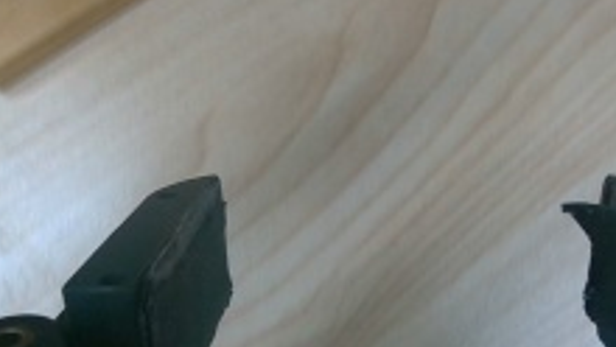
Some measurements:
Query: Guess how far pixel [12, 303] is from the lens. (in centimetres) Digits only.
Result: 17.9
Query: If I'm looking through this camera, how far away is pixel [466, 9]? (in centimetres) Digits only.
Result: 19.5
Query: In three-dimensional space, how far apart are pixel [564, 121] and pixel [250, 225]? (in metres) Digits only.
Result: 0.099
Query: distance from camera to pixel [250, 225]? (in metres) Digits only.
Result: 0.179
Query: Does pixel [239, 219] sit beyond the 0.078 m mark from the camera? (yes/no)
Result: Yes.
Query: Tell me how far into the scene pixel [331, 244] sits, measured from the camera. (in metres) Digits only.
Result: 0.175
